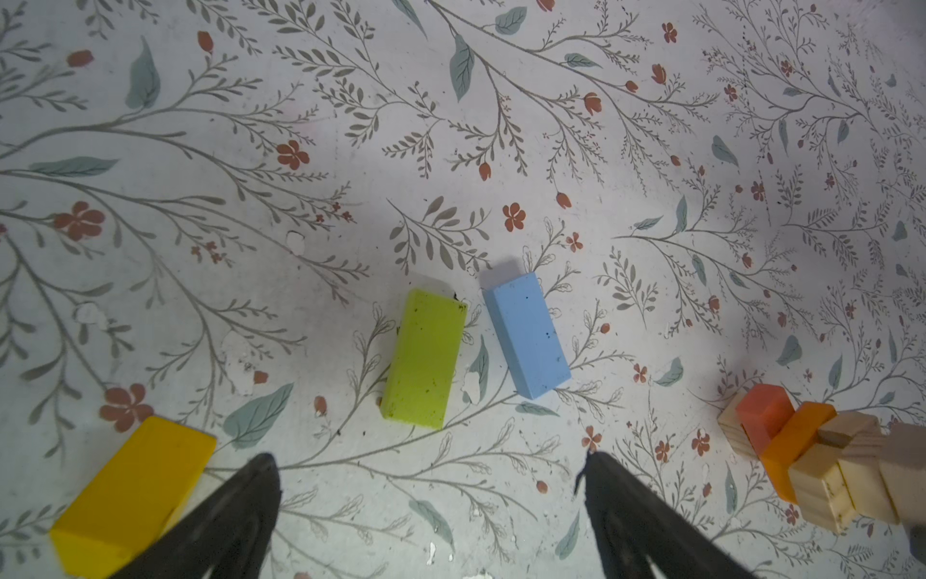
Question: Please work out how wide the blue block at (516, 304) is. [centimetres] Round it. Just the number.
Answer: 3

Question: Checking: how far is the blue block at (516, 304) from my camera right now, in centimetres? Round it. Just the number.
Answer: 18

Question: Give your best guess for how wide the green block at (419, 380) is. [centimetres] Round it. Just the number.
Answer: 3

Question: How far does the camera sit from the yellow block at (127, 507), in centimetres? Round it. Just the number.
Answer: 12

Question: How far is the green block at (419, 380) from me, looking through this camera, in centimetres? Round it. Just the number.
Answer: 16

